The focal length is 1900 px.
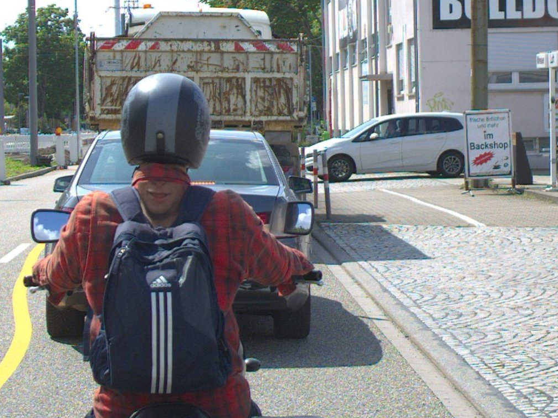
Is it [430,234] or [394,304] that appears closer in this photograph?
[394,304]

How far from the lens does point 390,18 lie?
208ft

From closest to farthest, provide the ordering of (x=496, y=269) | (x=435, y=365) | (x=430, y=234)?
(x=435, y=365), (x=496, y=269), (x=430, y=234)

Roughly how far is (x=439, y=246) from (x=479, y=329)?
8.63m

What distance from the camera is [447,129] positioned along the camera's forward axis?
4670cm

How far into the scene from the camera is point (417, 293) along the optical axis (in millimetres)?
16625

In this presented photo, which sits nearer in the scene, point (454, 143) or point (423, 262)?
point (423, 262)

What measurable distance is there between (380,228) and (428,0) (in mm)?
26945

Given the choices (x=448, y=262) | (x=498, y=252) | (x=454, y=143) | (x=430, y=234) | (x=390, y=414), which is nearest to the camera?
(x=390, y=414)

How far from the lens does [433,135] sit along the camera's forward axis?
4651 cm

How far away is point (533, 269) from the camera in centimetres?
1837

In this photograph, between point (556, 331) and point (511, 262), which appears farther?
point (511, 262)

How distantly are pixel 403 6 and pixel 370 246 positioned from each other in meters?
37.4

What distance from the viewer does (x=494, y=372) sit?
11.4m

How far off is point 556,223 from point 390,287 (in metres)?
8.10

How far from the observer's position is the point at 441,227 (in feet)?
82.2

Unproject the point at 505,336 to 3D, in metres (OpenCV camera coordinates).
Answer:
(1.60, 0.89, 13.46)

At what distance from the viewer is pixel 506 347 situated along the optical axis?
1269cm

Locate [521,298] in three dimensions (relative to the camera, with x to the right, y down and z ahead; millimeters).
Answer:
(1988, 732, 15673)

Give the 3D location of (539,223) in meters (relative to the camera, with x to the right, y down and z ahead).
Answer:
(3.46, 0.19, 25.26)

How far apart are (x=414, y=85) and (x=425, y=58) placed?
329 cm

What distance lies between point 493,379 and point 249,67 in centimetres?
1066

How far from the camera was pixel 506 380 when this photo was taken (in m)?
11.2
